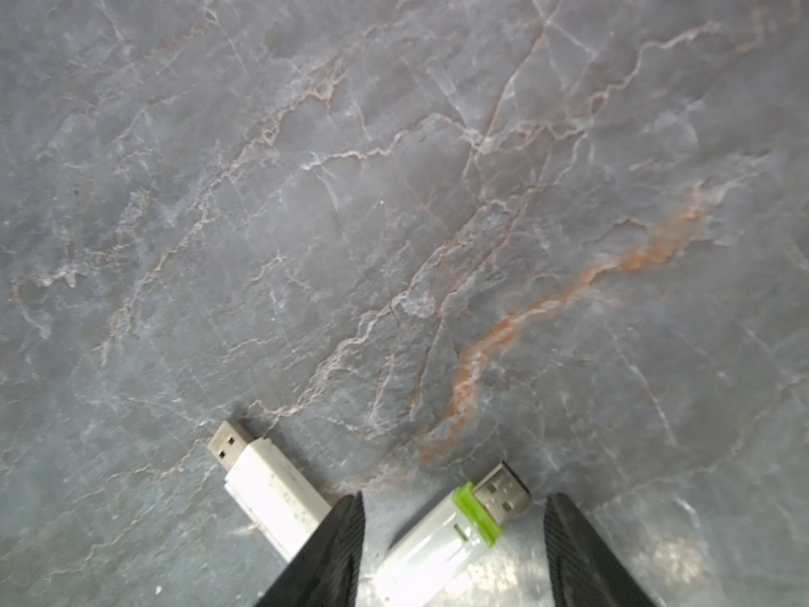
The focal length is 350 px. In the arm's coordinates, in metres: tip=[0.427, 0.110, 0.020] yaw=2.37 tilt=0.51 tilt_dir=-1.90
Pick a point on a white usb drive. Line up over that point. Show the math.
White usb drive: pixel (460, 528)
Spot straight below the gripper: (460, 502)
Gap right in the picture ~ 0.000 m
Gap up in the picture ~ -0.007 m
Picture right, in the arm's axes = (cos(yaw), sin(yaw)) = (cos(2.37), sin(2.37)) = (-0.717, 0.697)
Picture up, in the arm's axes = (-sin(yaw), cos(yaw)) = (-0.697, -0.717)
Move = gap right * picture right + gap up * picture up = 0.000 * (-0.717, 0.697) + (-0.007) * (-0.697, -0.717) = (0.005, 0.005) m
New position = tip + move = (0.427, 0.110) + (0.005, 0.005) = (0.432, 0.115) m
Length of the move = sqrt(0.005**2 + 0.005**2) = 0.007 m
Already lined up (within 0.02 m)? 0.007 < 0.02, so yes
